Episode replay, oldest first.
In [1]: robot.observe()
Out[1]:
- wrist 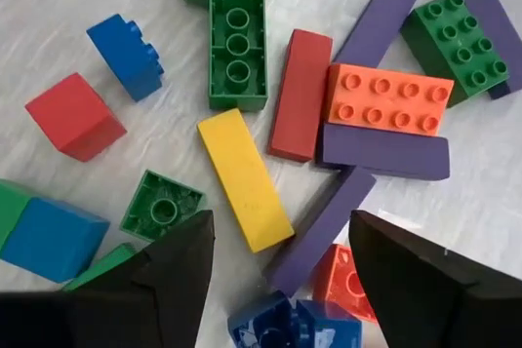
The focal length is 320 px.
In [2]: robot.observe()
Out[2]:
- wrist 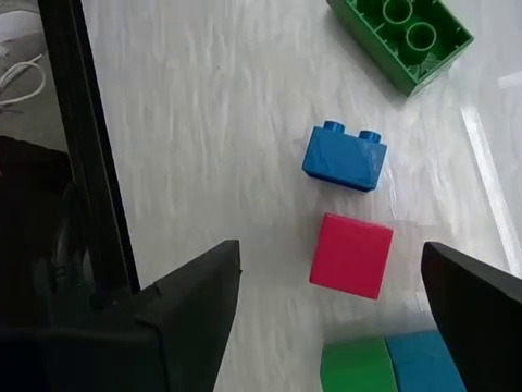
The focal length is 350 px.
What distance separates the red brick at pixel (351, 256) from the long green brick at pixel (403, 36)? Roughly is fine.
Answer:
Somewhere around 10 cm.
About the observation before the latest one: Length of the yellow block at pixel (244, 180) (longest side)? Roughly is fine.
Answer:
About 8 cm, I think.
